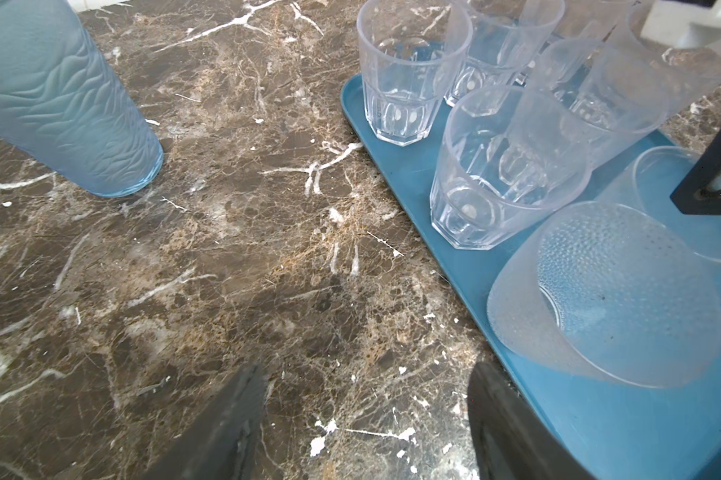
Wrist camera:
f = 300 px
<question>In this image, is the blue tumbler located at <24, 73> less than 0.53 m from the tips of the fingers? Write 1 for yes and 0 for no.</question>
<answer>1</answer>
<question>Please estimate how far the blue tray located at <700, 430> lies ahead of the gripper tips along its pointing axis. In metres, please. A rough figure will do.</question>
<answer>0.05 m.</answer>
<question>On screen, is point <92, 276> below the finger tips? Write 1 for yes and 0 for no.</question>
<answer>0.</answer>
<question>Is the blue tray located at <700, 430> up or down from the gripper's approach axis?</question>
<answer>Down.</answer>
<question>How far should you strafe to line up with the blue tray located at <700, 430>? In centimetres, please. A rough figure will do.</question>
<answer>Right by 22 cm.</answer>
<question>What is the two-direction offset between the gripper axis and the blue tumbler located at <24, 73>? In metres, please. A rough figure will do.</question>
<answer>Left by 0.17 m; up by 0.08 m.</answer>
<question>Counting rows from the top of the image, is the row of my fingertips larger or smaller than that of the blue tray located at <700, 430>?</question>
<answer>Smaller.</answer>
